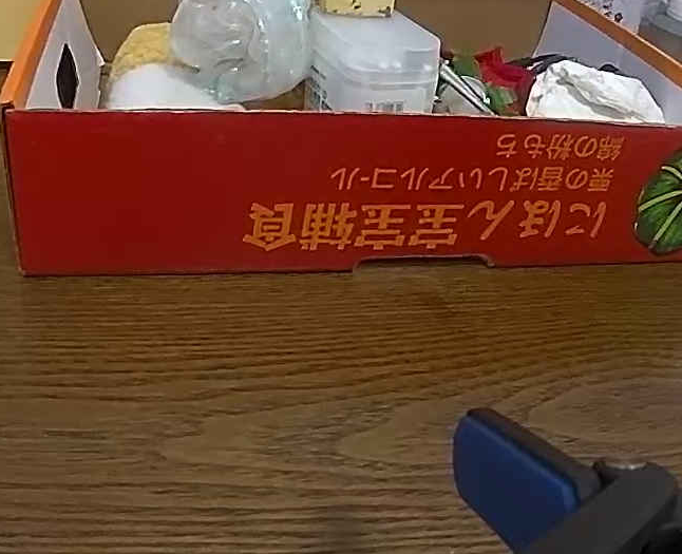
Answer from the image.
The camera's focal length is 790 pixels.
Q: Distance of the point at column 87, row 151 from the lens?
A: About 26.2 cm from the camera.
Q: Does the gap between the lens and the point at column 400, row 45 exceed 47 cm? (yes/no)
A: no
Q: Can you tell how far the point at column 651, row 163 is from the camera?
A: 32.0 cm, roughly.
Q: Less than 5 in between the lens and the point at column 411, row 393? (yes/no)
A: no
